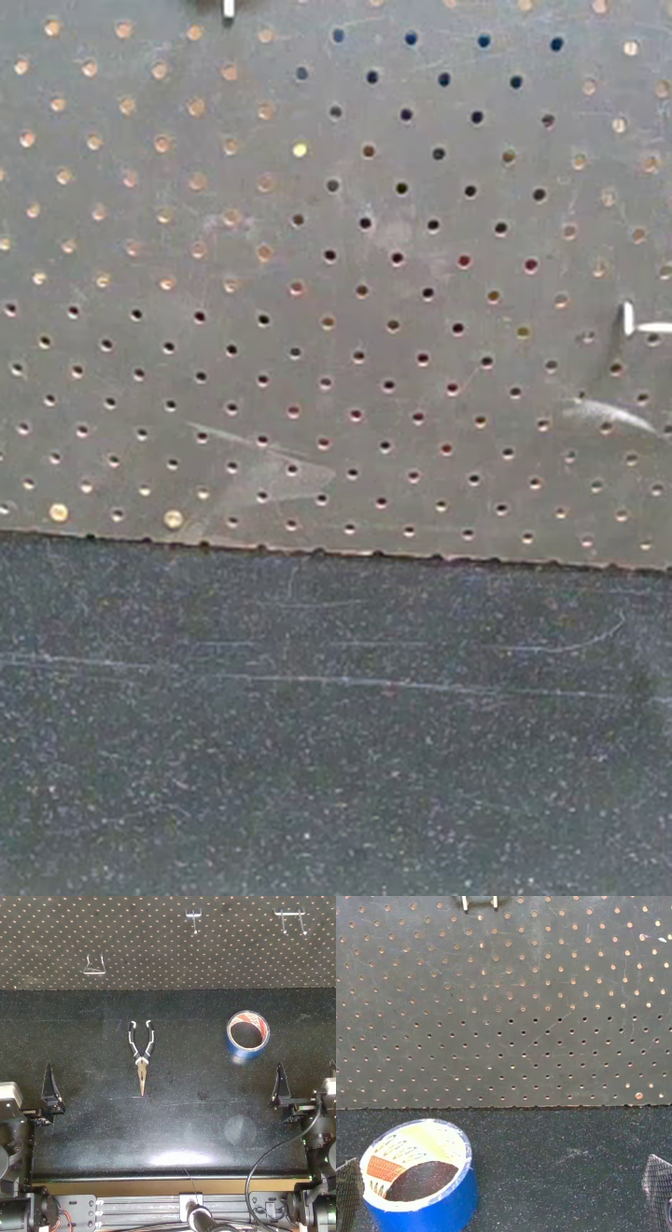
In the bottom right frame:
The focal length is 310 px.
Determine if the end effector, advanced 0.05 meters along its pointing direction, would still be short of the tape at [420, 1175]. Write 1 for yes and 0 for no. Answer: 1
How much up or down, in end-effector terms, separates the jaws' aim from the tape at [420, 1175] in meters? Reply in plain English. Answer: 0.152 meters down.
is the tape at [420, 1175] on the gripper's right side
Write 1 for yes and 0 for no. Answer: 0
